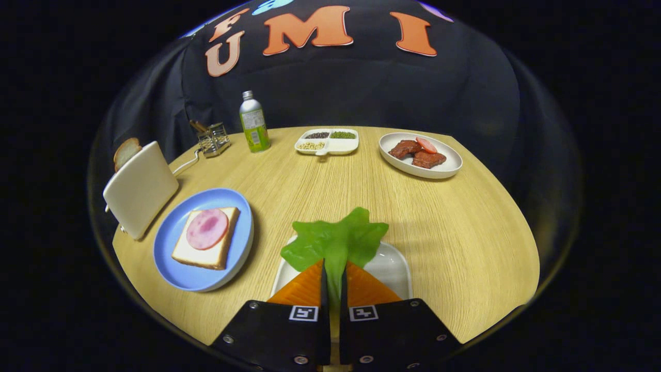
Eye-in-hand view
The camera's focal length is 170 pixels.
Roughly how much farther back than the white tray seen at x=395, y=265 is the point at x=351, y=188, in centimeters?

11.5 centimetres

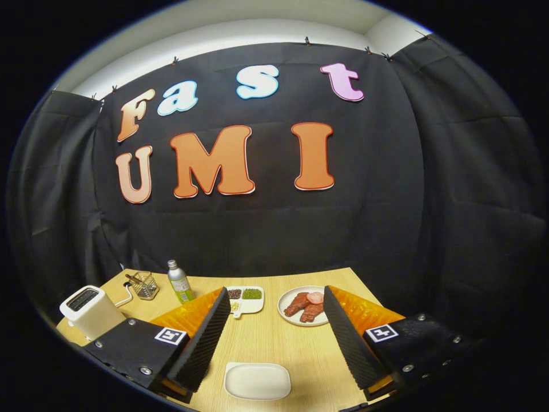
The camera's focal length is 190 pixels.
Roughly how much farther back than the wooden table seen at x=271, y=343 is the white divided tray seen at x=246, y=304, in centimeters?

16.2 centimetres

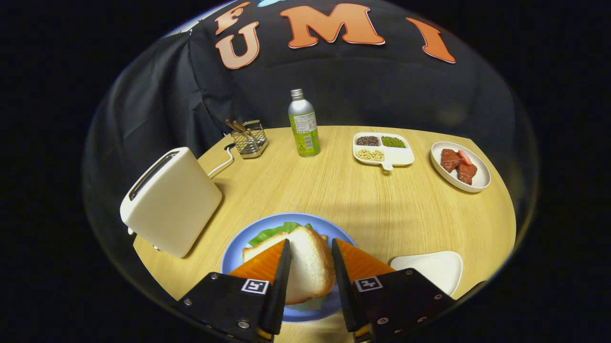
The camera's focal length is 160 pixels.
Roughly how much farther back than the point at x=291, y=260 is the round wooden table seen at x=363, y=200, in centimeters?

14.4 centimetres

